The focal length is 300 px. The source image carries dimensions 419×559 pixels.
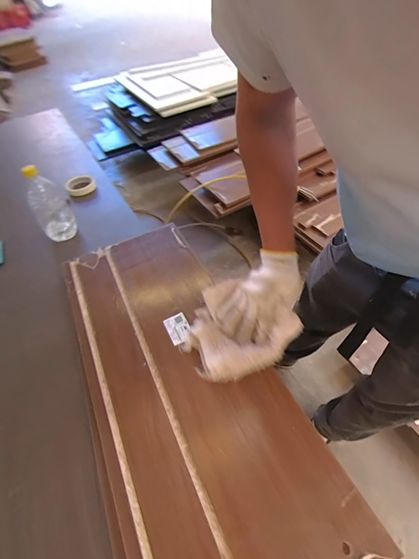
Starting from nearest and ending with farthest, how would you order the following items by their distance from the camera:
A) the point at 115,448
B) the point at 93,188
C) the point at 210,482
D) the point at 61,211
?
the point at 210,482
the point at 115,448
the point at 61,211
the point at 93,188

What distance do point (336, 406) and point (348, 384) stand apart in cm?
24.0

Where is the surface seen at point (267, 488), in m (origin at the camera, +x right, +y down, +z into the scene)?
(0.073, 0.265, 0.375)

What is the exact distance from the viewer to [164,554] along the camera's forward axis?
34.6cm

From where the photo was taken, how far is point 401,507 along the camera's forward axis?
34.82 inches

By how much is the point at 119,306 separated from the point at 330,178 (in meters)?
1.226

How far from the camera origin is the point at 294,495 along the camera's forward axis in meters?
0.366

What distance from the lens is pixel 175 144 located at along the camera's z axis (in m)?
1.607

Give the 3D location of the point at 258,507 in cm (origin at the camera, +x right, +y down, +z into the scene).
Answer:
(6.1, 28.0, 36.4)

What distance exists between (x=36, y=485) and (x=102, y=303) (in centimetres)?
35.0

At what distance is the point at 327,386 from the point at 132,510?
0.880m

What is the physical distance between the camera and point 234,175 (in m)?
1.360

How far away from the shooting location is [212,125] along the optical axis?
1720 mm

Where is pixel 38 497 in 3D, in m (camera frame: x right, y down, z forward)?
(-0.318, 0.407, 0.553)

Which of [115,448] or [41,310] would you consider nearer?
[115,448]

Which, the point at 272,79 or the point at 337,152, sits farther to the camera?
the point at 272,79

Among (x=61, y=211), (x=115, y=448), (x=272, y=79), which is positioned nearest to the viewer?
(x=272, y=79)

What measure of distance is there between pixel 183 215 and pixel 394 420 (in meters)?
1.431

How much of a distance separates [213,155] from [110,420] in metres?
1.416

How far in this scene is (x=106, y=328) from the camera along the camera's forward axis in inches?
22.54

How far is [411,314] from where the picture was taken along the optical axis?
46.0 cm

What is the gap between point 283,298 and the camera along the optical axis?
1.646ft

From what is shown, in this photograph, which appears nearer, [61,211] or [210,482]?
[210,482]
